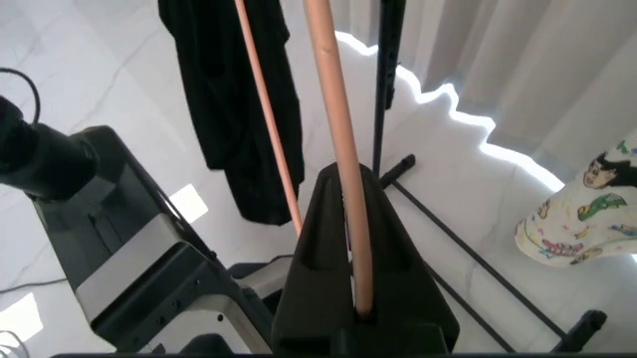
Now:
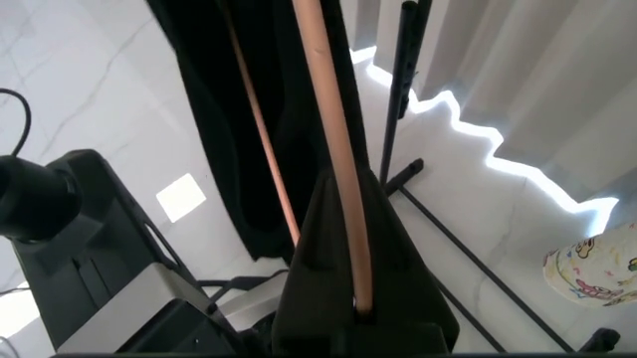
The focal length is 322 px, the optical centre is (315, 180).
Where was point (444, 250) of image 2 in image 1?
[436, 239]
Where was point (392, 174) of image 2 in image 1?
[385, 170]
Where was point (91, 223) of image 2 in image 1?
[105, 184]
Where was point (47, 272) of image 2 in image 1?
[67, 227]
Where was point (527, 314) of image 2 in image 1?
[517, 299]
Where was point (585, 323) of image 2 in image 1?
[573, 306]
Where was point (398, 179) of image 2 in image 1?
[391, 174]
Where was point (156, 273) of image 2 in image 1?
[162, 222]
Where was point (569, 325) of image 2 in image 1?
[558, 308]
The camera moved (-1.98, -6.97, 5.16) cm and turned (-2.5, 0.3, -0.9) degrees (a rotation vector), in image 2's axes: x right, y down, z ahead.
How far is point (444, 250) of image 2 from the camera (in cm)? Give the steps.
Same point in image 1: (436, 239)
Lens distortion: small
With the camera's turn undone = (436, 239) rotated by (2.5, -0.3, 0.9) degrees = (432, 226)
Parallax in y = 226 − 250 = -24 px
Pixels from centre = 226 − 180 = 46 px
Depth = (focal length × move down − pixels from centre × move ahead) ÷ parallax = (322 × (-6.97) − 46 × 5.16) ÷ (-24) = (-2244.34 − 237.36) ÷ (-24) = -2481.7 ÷ (-24) = 103.4 cm
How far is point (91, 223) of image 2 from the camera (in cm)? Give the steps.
Same point in image 1: (105, 184)
Lens distortion: small
With the camera's turn undone = (105, 184) rotated by (2.5, -0.3, 0.9) degrees = (103, 167)
Parallax in y = 167 − 223 = -56 px
Pixels from centre = 167 − 180 = -13 px
Depth = (focal length × move down − pixels from centre × move ahead) ÷ parallax = (322 × (-6.97) − (-13) × 5.16) ÷ (-56) = (-2244.34 − (-67.08)) ÷ (-56) = -2177.26 ÷ (-56) = 38.9 cm
